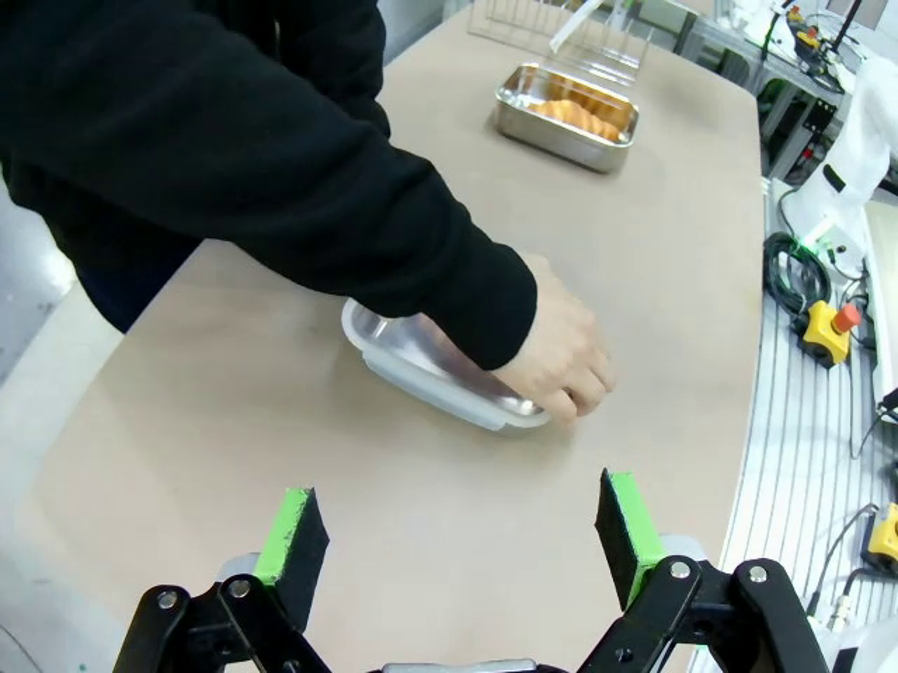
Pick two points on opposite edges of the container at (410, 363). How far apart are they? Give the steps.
True size: about 18.5 cm
Edge pixels: (343, 309), (529, 427)
Apparent size = sqrt((529 - 343)^2 + (427 - 309)^2) = 220 px
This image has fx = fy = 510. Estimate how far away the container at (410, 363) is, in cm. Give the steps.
Distance = focal length * true size / apparent size = 510 * 18.5 / 220 = 42.9 cm
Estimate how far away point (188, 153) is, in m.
0.233
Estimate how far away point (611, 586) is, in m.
0.384
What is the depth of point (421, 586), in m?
0.369
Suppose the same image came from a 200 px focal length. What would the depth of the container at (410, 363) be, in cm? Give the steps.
Distance = focal length * true size / apparent size = 200 * 18.5 / 220 = 16.8 cm
